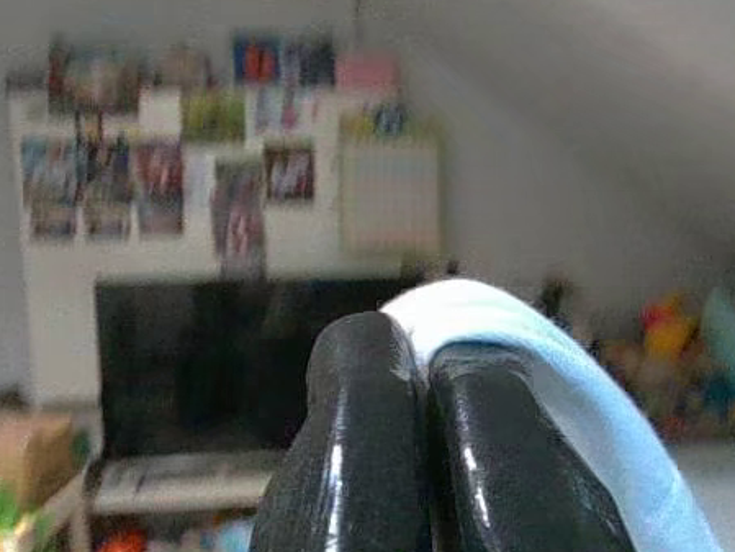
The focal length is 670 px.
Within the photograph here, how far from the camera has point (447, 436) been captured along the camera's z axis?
7.0 centimetres

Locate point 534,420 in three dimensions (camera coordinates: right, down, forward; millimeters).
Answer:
(17, 15, 69)

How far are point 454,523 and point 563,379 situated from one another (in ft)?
0.111

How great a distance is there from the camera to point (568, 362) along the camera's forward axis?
0.090 metres

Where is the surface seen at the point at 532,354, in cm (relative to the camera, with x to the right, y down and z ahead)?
(2.2, 1.1, 8.9)

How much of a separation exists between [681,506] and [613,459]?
0.012 metres

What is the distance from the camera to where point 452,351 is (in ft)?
0.280

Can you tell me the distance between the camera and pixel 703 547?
9.2cm

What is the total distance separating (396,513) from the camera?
6.0 cm

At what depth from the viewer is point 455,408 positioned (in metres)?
0.072

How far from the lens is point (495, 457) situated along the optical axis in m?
0.064

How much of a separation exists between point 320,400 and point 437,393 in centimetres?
1.4

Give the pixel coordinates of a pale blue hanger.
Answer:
[609,443]

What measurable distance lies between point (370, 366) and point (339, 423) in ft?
0.038

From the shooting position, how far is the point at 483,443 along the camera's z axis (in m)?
0.066
